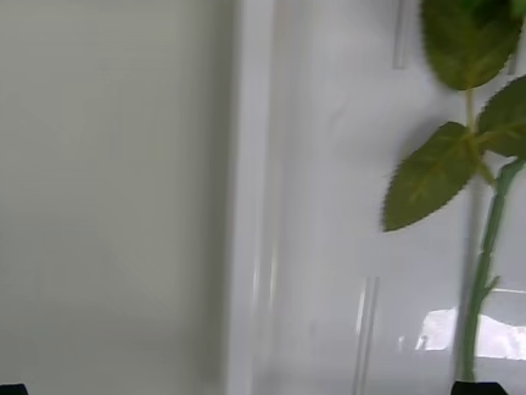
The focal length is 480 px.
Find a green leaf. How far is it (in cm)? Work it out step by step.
Pixel: (447, 161)
Edges: (383, 220), (468, 142)
Size in the image = √((468 - 383)² + (220 - 142)²) = 115 px
Actual size ≈ 5.2 cm
Depth = focal length × actual size / size in the image = 480 × 5.2 / 115 = 21.7 cm
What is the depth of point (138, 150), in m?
0.251
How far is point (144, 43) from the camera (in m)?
0.237
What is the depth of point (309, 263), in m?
0.243
